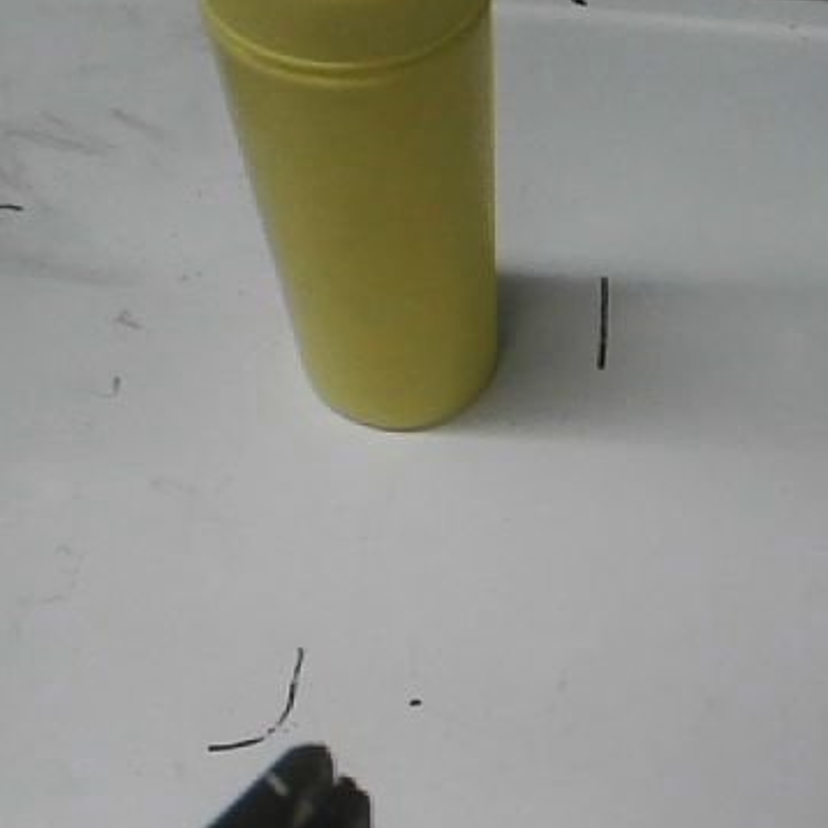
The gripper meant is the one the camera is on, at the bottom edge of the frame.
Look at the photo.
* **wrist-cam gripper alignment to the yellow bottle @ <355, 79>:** left by 5 centimeters, then up by 7 centimeters
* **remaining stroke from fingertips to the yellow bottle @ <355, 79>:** 15 centimeters
